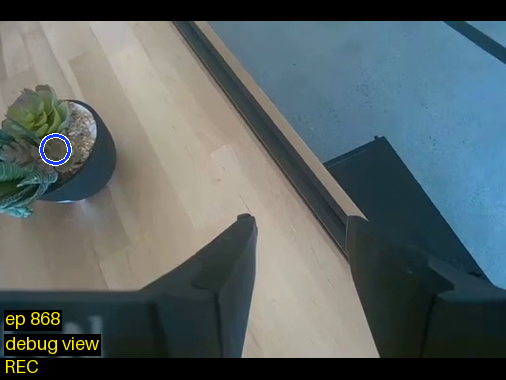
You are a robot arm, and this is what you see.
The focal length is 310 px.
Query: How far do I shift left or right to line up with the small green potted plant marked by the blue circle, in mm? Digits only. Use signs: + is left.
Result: 193
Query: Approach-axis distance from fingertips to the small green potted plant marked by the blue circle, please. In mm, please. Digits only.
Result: 161
